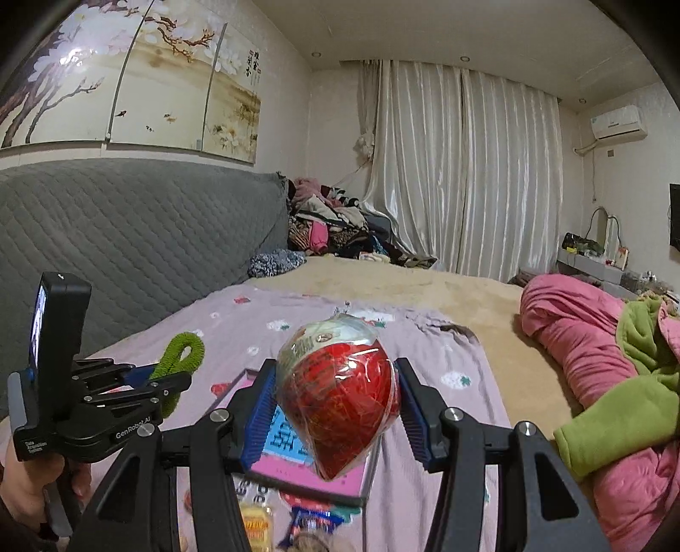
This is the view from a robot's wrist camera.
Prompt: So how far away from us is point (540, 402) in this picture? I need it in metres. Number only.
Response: 0.443

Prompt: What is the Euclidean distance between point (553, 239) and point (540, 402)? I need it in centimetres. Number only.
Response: 275.0

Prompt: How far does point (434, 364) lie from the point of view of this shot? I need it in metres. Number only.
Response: 0.602

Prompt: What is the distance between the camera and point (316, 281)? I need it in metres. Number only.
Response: 1.256

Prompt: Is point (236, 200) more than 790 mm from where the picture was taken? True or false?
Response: True.

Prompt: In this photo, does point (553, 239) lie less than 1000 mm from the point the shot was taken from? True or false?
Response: False.

